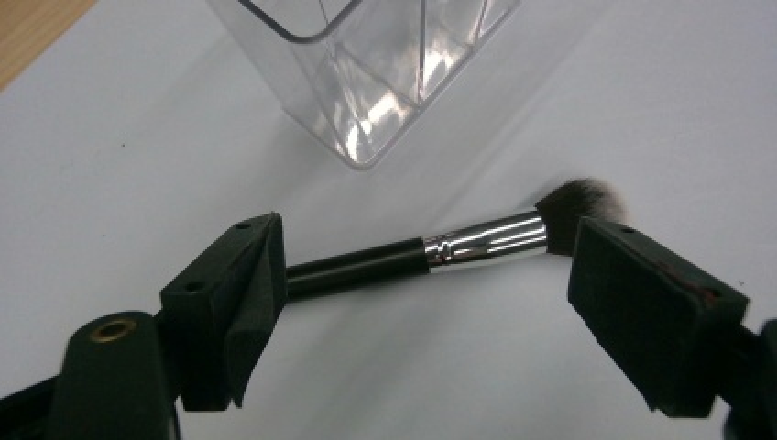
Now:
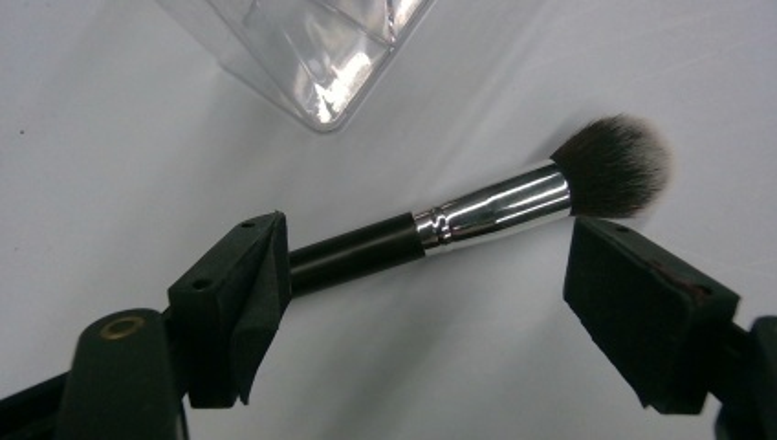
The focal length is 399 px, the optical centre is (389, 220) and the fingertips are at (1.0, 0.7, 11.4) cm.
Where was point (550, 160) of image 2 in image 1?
[534, 208]
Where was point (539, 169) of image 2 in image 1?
[525, 214]
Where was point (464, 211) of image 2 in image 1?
[463, 240]
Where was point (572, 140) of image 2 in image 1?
[552, 194]
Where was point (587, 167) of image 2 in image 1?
[561, 216]
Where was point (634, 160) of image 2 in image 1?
[597, 213]
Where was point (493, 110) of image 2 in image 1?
[494, 165]
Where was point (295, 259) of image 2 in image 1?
[310, 268]
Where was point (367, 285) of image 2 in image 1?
[379, 293]
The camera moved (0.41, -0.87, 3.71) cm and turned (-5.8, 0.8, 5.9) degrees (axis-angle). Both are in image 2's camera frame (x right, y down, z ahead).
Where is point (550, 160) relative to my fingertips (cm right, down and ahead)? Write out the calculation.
Same point in image 1: (534, 208)
Lens distortion: small
Corrected for the turn = (534, 208) rotated by (5.8, -0.8, -5.9) degrees = (525, 153)
Disparity in x = 525 - 550 = -25 px
Pixels from centre = 525 - 389 = 136 px
Depth = (focal length · move right - pixels from centre · move ahead) / disparity = (399 · 0.41 - 136 · 3.71) / (-25) = (163.59 - 504.56) / (-25) = -340.97 / (-25) = 13.6 cm
Right of the camera = (x - centre x) · depth / focal length = (550 - 389) · 13.6 / 399 = 5.5 cm
Down from the camera = (y - centre y) · depth / focal length = (160 - 220) · 13.6 / 399 = -2.0 cm
Offset = (right, down, depth) - fingertips = (5.5, -2.0, 13.6) - (1.0, 0.7, 11.4) = (4.5, -2.7, 2.2) cm
Between the fingers? no
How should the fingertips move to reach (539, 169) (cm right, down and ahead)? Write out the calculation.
Same point in image 1: (525, 214)
Lens distortion: small
Corrected for the turn = (525, 214) rotated by (5.8, -0.8, -5.9) degrees = (517, 160)
Disparity in x = 517 - 539 = -22 px
Pixels from centre = 517 - 389 = 128 px
Depth = (focal length · move right - pixels from centre · move ahead) / disparity = (399 · 0.41 - 128 · 3.71) / (-22) = (163.59 - 474.88) / (-22) = -311.29 / (-22) = 14.1 cm
Right of the camera = (x - centre x) · depth / focal length = (539 - 389) · 14.1 / 399 = 5.3 cm
Down from the camera = (y - centre y) · depth / focal length = (169 - 220) · 14.1 / 399 = -1.8 cm
Offset = (right, down, depth) - fingertips = (5.3, -1.8, 14.1) - (1.0, 0.7, 11.4) = (4.3, -2.5, 2.7) cm
Between the fingers? no
